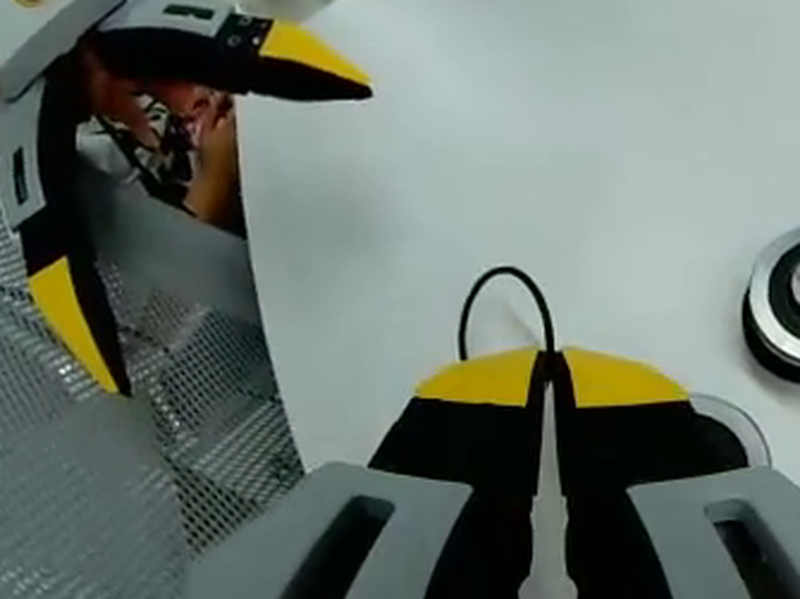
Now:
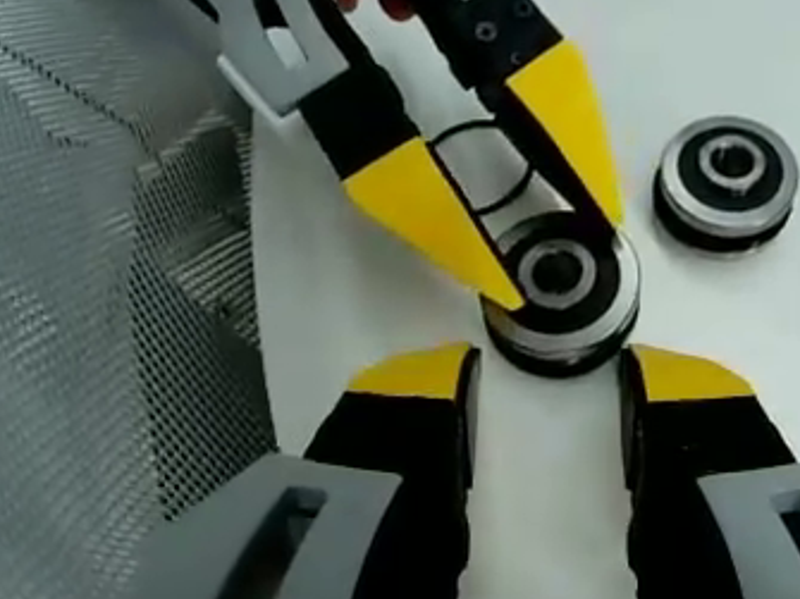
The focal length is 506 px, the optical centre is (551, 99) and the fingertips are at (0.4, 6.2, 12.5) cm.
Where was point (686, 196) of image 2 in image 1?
[789, 339]
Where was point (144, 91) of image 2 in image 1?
[138, 291]
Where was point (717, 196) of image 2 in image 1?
out of view
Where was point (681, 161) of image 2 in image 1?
[772, 297]
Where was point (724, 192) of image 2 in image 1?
out of view
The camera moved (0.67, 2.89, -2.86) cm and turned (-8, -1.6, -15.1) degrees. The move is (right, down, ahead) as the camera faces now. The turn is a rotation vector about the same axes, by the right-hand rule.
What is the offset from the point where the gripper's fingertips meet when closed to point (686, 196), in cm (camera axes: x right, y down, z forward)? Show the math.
Match in image 1: (789, 339)
Lens distortion: too large to triangulate
Depth by eye ≈ 13.6 cm
Right of the camera ≈ 3.8 cm
Down from the camera ≈ 2.7 cm
Offset = (right, down, depth) − fingertips = (3.8, 2.7, 13.6) − (0.4, 6.2, 12.5) = (3.4, -3.5, 1.1) cm
Would closing now pinch that exact spot? no
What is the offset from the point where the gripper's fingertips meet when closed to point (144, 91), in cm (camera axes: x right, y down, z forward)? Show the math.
Match in image 1: (138, 291)
Lens distortion: too large to triangulate
Depth by eye ≈ 17.4 cm
Right of the camera ≈ -18.3 cm
Down from the camera ≈ -0.3 cm
Offset = (right, down, depth) − fingertips = (-18.3, -0.3, 17.4) − (0.4, 6.2, 12.5) = (-18.7, -6.5, 4.9) cm
Would closing now pinch that exact spot? no
